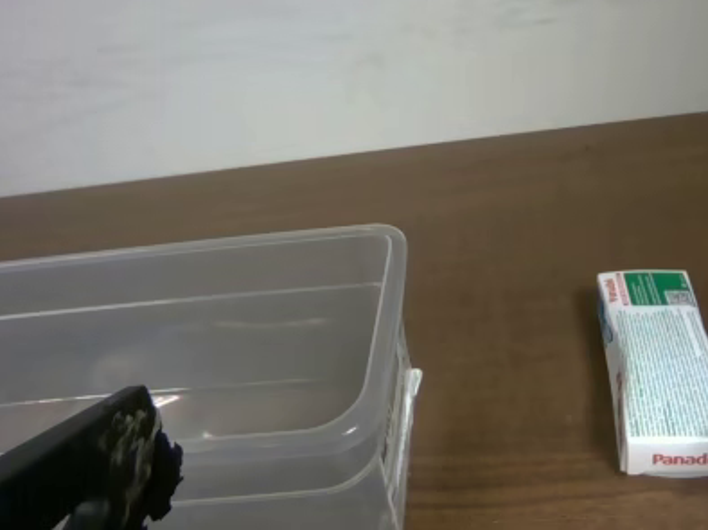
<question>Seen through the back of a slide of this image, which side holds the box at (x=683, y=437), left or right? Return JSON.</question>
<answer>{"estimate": "left"}</answer>
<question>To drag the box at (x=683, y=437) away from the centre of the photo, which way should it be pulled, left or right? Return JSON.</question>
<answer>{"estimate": "right"}</answer>
